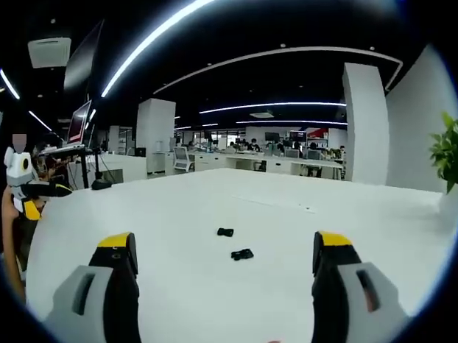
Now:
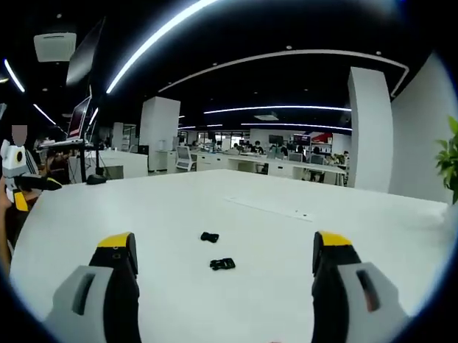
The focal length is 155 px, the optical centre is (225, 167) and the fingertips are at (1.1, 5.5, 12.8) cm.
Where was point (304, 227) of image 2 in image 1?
[308, 219]
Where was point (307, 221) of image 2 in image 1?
[310, 213]
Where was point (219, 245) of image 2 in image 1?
[232, 239]
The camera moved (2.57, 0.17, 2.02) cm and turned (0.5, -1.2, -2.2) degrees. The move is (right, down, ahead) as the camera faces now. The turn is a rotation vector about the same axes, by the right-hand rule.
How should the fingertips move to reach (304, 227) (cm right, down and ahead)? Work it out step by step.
In image 1: (308, 219)
Lens distortion: too large to triangulate
Depth by eye ≈ 28.3 cm
Right of the camera ≈ 17.0 cm
Down from the camera ≈ 12.9 cm
From the fingertips = (right, down, depth) - fingertips = (17.0, 12.9, 28.3) - (1.1, 5.5, 12.8) = (15.9, 7.4, 15.5) cm
Would the fingertips close on that exact spot? no
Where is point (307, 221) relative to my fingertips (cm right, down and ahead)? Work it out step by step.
In image 1: (310, 213)
Lens distortion: too large to triangulate
Depth by eye ≈ 31.3 cm
Right of the camera ≈ 19.3 cm
Down from the camera ≈ 12.6 cm
From the fingertips = (right, down, depth) - fingertips = (19.3, 12.6, 31.3) - (1.1, 5.5, 12.8) = (18.2, 7.1, 18.5) cm
Would the fingertips close on that exact spot? no
